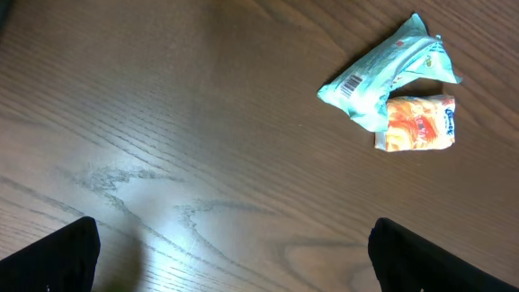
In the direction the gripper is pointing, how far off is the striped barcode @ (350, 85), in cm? Roughly 19.8 centimeters.
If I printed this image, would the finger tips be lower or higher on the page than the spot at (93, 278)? Higher.
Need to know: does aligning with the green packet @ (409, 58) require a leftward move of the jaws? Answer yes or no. No.
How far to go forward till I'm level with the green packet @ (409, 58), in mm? Roughly 193 millimeters.
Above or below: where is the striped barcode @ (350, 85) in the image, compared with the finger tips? Above.
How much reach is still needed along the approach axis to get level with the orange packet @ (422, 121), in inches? Roughly 7.7 inches.
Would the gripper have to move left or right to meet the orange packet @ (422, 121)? Right.
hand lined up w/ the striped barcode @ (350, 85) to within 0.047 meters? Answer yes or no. No.
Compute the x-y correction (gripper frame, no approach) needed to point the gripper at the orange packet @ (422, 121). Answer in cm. Right: 18.9 centimeters; down: 4.7 centimeters.
